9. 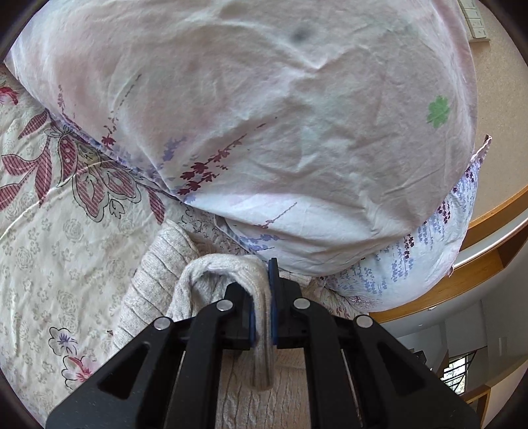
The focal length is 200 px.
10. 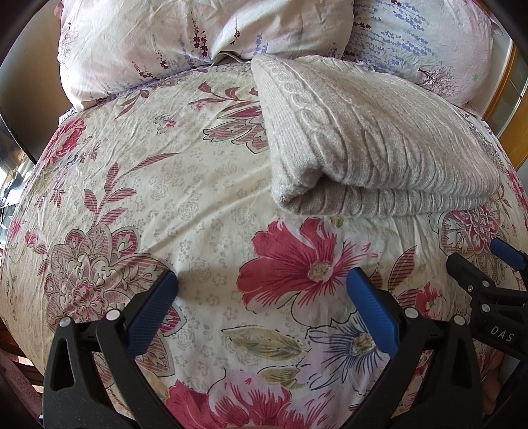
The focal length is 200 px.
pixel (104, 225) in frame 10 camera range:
0.127 metres
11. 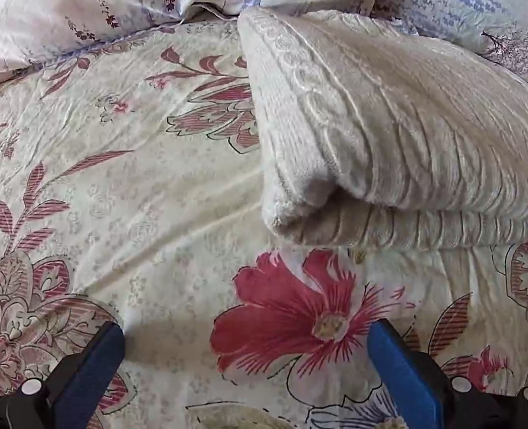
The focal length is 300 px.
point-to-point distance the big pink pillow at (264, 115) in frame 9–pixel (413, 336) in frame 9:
3.551 metres
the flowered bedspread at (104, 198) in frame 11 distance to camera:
0.137 metres
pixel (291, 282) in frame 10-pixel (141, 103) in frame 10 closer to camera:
pixel (291, 282) in frame 10
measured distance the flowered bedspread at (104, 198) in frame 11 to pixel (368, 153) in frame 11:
0.126 metres
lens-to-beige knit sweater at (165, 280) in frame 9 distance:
0.106 metres
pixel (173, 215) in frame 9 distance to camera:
0.150 metres
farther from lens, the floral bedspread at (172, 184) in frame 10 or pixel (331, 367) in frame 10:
the floral bedspread at (172, 184) in frame 10
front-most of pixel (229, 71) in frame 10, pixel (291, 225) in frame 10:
pixel (291, 225) in frame 10
